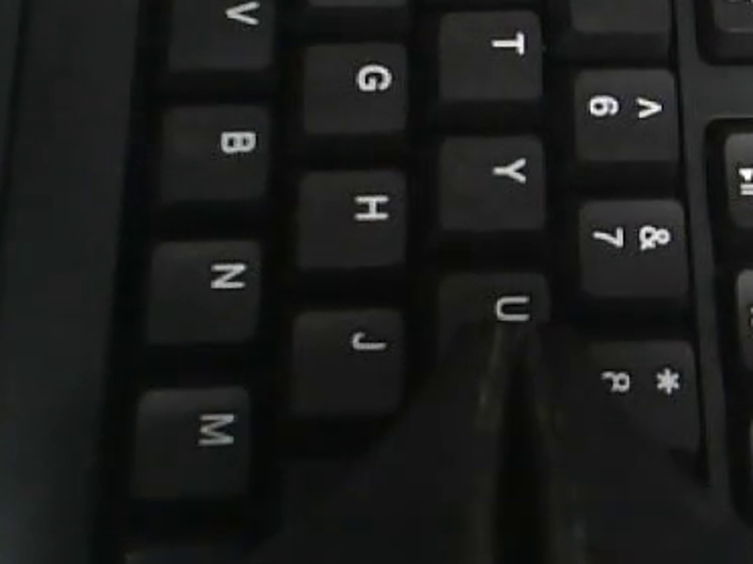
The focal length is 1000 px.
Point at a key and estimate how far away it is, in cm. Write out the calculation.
Position in the image: (193, 431)
Edges: (134, 445), (248, 445)
Apparent size = 248 - 134 = 114 px
Real size ≈ 1.4 cm
Distance from the camera = focal length * real size / apparent size = 1000 * 1.4 / 114 = 12.3 cm
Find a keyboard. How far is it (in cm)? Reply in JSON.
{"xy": [333, 45], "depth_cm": 14.1}
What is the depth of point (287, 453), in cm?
12.7
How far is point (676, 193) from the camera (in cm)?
13.8
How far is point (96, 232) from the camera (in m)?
0.134
